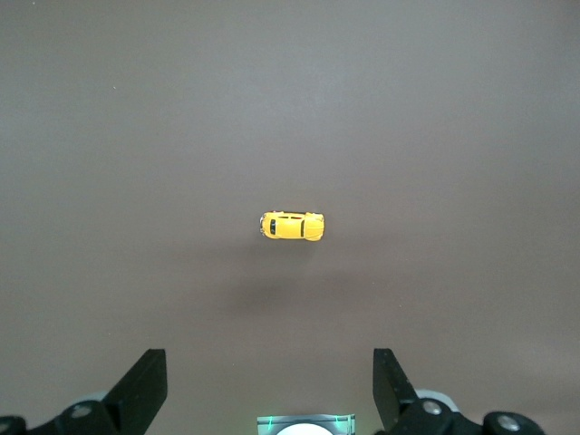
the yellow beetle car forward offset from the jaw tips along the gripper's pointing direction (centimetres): 43.0
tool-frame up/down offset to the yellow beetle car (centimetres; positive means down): -2.0
